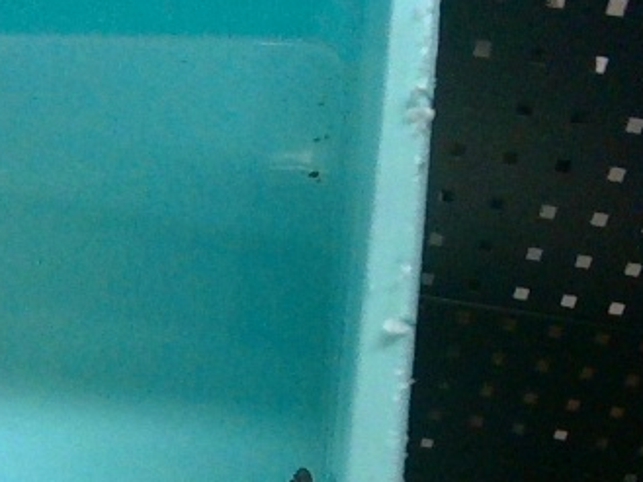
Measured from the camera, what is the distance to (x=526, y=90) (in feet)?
1.826

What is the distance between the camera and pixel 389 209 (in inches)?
2.50

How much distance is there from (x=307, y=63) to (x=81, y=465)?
92 millimetres

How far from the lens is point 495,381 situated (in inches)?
27.15

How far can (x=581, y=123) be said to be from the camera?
0.574m

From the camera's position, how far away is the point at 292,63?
0.159 meters

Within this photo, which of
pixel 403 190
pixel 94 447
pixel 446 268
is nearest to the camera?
pixel 403 190

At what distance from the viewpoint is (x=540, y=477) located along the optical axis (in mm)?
734

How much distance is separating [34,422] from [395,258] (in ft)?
0.381

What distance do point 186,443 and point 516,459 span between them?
25.04 inches

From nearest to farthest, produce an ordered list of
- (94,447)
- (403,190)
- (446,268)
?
1. (403,190)
2. (94,447)
3. (446,268)

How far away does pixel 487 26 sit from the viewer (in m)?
0.525

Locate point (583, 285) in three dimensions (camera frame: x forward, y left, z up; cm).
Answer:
(64.8, -21.2, -3.8)

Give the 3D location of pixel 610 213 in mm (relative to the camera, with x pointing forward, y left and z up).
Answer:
(612, -218, 19)

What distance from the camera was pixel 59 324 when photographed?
16.0cm

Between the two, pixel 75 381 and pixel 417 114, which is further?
pixel 75 381

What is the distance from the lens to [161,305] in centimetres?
15.9

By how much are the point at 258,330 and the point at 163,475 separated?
0.034 meters

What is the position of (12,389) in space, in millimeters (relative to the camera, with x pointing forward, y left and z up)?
(157, 64, -31)

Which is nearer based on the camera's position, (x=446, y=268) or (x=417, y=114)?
(x=417, y=114)

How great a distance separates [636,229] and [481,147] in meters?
0.147

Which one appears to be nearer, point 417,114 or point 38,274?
point 417,114

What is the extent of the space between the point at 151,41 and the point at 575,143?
0.473m
